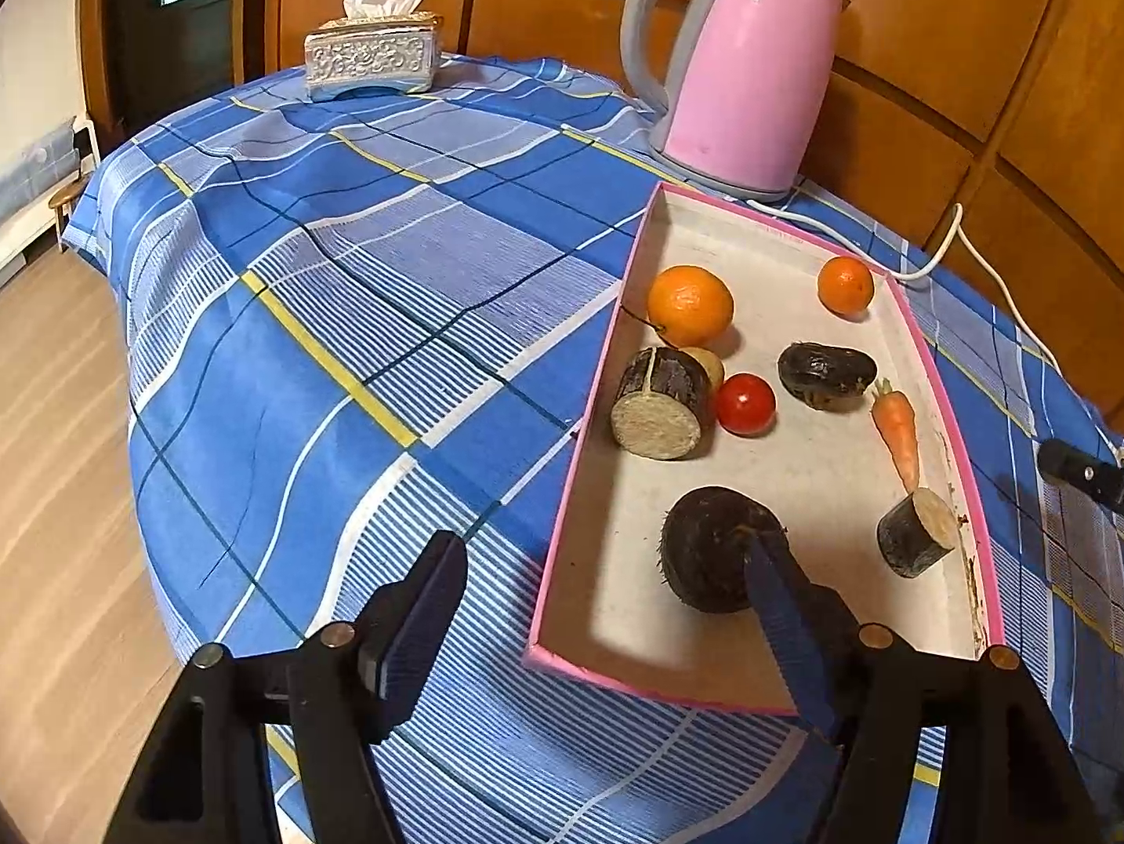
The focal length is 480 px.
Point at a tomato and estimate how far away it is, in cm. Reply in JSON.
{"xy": [746, 403], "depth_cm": 19.6}
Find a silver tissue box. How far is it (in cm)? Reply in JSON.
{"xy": [374, 54], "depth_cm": 41.1}
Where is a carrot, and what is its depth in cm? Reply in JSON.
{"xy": [899, 431], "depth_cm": 21.7}
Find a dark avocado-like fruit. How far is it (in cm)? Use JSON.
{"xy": [826, 376], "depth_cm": 20.9}
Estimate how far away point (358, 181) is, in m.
0.300
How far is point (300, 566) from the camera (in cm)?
16.7
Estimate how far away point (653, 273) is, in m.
0.274
